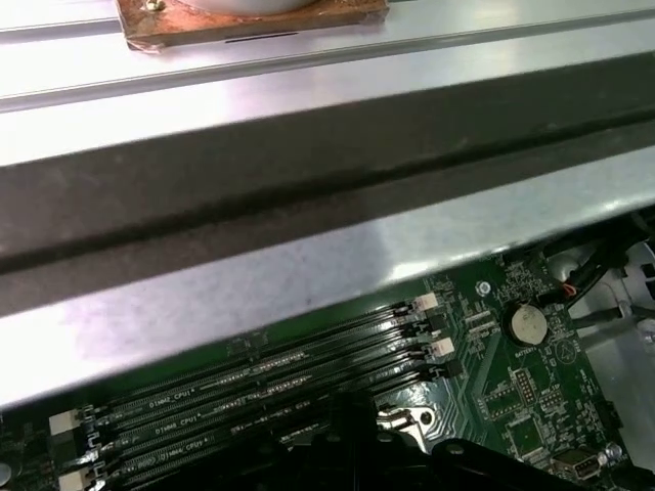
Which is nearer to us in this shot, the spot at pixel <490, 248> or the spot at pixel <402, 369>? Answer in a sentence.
Looking at the spot at pixel <490, 248> and the spot at pixel <402, 369>, the camera sits closer to the spot at pixel <490, 248>.

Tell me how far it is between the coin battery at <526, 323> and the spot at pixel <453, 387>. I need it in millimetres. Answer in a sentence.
Between the coin battery at <526, 323> and the spot at pixel <453, 387>, the distance is 50 millimetres.

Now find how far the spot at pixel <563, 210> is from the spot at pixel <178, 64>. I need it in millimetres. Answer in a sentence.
As the crow flies, the spot at pixel <178, 64> to the spot at pixel <563, 210> is 236 millimetres.

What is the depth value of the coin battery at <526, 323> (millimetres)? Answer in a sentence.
In camera coordinates, the coin battery at <526, 323> has a depth of 202 millimetres.

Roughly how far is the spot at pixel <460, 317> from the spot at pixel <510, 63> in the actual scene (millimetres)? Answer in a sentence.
distance from the spot at pixel <460, 317> to the spot at pixel <510, 63> is roughly 184 millimetres

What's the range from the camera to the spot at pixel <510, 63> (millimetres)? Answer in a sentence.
The distance between the lens and the spot at pixel <510, 63> is 272 millimetres.

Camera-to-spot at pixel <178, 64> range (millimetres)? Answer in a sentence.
Along the camera's viewing axis, the spot at pixel <178, 64> is 227 millimetres out.

